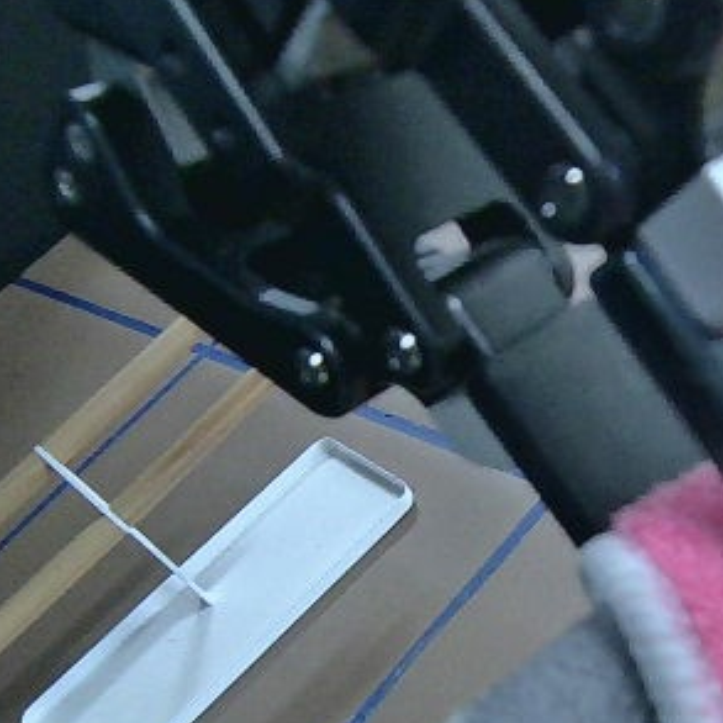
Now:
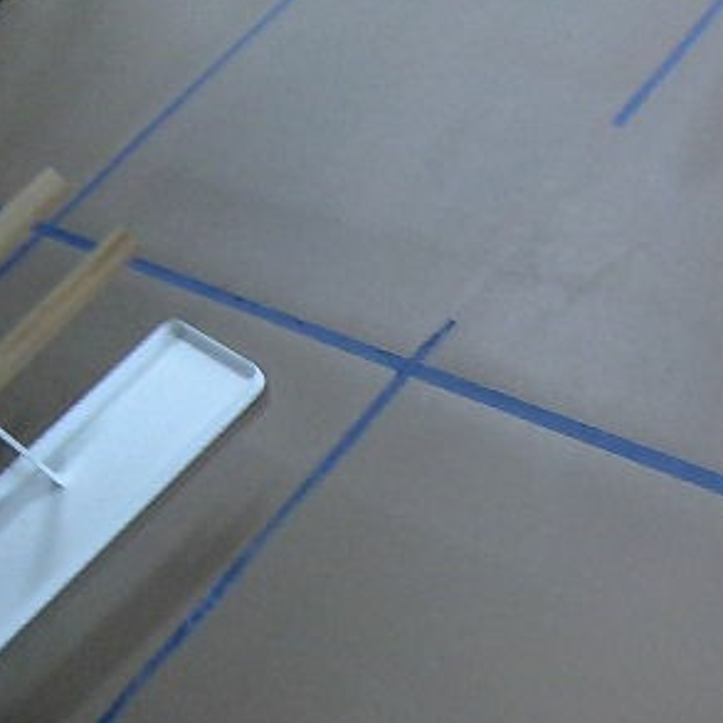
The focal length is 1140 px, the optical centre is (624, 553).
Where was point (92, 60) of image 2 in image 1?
hidden
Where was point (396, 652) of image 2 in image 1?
out of view
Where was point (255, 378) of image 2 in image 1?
[404, 496]
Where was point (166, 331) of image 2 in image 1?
[319, 449]
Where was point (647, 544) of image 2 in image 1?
out of view
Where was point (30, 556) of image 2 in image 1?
[175, 675]
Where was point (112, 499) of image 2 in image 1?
[257, 618]
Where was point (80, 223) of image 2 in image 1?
hidden
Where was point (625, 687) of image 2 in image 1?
out of view
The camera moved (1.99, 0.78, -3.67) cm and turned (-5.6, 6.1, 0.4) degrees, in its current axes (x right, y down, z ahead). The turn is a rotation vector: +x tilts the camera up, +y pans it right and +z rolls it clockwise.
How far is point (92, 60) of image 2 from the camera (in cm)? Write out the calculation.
Match in image 1: hidden, so can't triangulate
Estimated depth: about 99.2 cm
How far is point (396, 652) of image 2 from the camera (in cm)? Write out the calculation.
Match in image 1: out of view, so can't triangulate
Estimated depth: about 52.9 cm
